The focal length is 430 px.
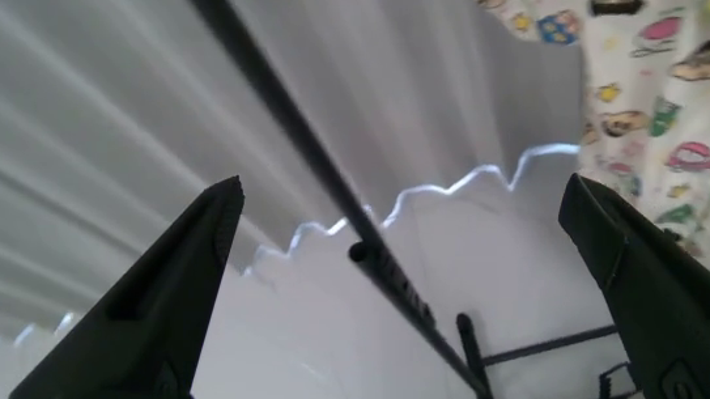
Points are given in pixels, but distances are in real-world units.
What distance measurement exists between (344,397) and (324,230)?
511 mm

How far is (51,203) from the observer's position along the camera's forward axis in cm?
109.4

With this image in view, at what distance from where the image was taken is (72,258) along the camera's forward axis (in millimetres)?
1270

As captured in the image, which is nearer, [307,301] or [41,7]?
[41,7]

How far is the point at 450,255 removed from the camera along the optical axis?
118.5 centimetres

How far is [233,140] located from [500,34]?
26.95 inches

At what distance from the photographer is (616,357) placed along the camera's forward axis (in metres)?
0.896

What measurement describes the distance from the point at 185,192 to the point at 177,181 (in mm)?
47

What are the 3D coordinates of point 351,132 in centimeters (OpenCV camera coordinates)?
(-0.8, -17.5, 111.3)

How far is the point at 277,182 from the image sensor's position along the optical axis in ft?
3.988

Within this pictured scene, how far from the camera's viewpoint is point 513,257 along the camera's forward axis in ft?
3.646

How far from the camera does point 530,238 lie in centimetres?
112.2

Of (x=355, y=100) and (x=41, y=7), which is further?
(x=355, y=100)

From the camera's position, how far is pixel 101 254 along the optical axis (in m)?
1.291

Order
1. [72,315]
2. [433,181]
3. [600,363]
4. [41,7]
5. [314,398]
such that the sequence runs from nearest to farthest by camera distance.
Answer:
[41,7] → [600,363] → [314,398] → [433,181] → [72,315]

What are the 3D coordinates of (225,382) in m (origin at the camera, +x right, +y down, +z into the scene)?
(-0.378, 0.539, 1.237)

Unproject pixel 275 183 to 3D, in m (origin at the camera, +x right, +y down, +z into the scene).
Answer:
(-0.227, -0.044, 1.220)

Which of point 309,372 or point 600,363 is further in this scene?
point 309,372

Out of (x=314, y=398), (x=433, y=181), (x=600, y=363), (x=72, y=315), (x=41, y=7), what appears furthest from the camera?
(x=72, y=315)

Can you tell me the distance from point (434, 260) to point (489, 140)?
0.375m

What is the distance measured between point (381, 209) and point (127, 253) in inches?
31.22

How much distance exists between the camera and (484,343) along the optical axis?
102.6 centimetres

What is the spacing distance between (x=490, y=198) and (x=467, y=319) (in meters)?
0.377
